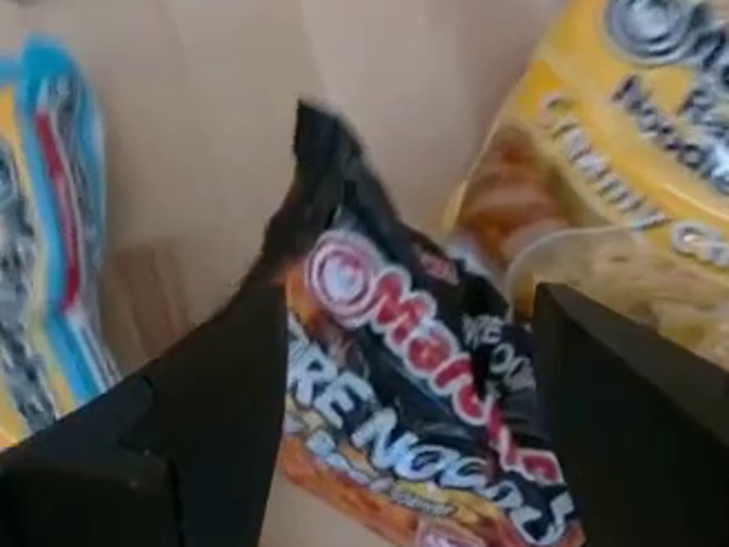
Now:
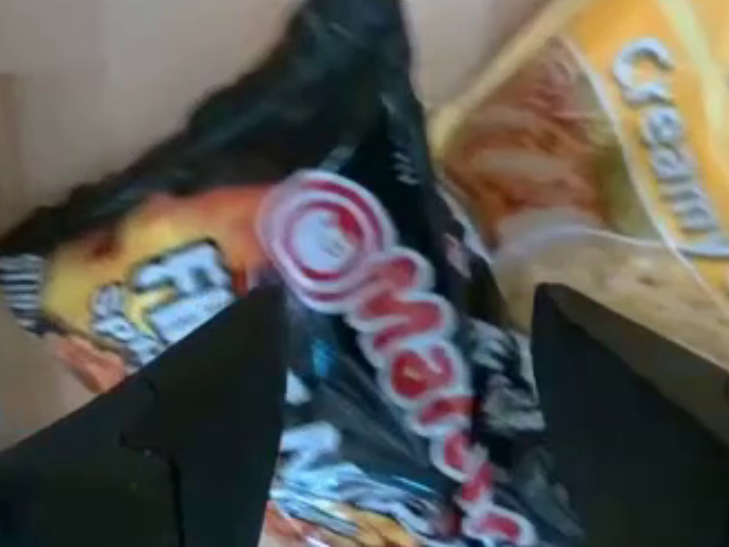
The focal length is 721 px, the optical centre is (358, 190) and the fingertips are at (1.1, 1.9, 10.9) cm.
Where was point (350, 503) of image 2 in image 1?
[435, 482]
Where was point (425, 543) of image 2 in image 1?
[499, 504]
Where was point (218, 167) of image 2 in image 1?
[281, 257]
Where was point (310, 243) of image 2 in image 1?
[336, 283]
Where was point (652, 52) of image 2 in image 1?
[558, 100]
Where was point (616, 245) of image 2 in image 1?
[585, 237]
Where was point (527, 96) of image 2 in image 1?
[494, 153]
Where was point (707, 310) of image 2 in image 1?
[670, 269]
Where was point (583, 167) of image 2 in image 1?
[541, 188]
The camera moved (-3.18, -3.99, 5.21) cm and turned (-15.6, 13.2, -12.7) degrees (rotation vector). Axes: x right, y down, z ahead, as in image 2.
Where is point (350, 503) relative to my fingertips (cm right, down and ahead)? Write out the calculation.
Match in image 1: (435, 482)
Lens distortion: small
With the camera's turn undone = (435, 482) rotated by (15.6, -13.2, 12.7) degrees = (227, 265)
Disparity in y = 265 - 503 = -238 px
Pixels from centre = 265 - 190 = 75 px
Depth = (focal length * move down - pixels from centre * move ahead) / disparity = (721 * (-3.99) - 75 * 5.21) / (-238) = (-2876.79 - 390.75) / (-238) = -3267.54 / (-238) = 13.7 cm
Right of the camera = (x - centre x) * depth / focal length = (350 - 358) * 13.7 / 721 = -0.2 cm
Down from the camera = (y - centre y) * depth / focal length = (503 - 190) * 13.7 / 721 = 5.9 cm
Offset = (right, down, depth) - fingertips = (-0.2, 5.9, 13.7) - (1.1, 1.9, 10.9) = (-1.3, 4.0, 2.8) cm
Between the fingers? no
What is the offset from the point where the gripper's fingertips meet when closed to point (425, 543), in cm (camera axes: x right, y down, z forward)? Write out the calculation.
Match in image 1: (499, 504)
Lens distortion: small
With the camera's turn undone = (499, 504) rotated by (15.6, -13.2, 12.7) degrees = (282, 293)
Disparity in y = 293 - 543 = -250 px
Pixels from centre = 293 - 190 = 103 px
Depth = (focal length * move down - pixels from centre * move ahead) / disparity = (721 * (-3.99) - 103 * 5.21) / (-250) = (-2876.79 - 536.63) / (-250) = -3413.42 / (-250) = 13.7 cm
Right of the camera = (x - centre x) * depth / focal length = (425 - 358) * 13.7 / 721 = 1.3 cm
Down from the camera = (y - centre y) * depth / focal length = (543 - 190) * 13.7 / 721 = 6.7 cm
Offset = (right, down, depth) - fingertips = (1.3, 6.7, 13.7) - (1.1, 1.9, 10.9) = (0.2, 4.8, 2.8) cm
Between the fingers? no
